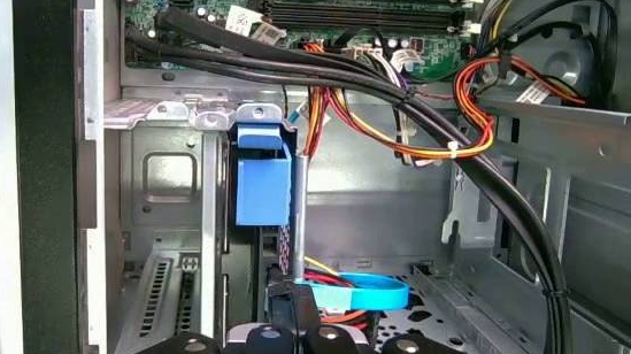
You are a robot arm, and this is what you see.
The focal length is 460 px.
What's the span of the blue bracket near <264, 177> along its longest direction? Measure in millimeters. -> roughly 40 millimetres
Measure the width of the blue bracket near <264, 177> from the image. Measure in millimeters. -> roughly 21 millimetres
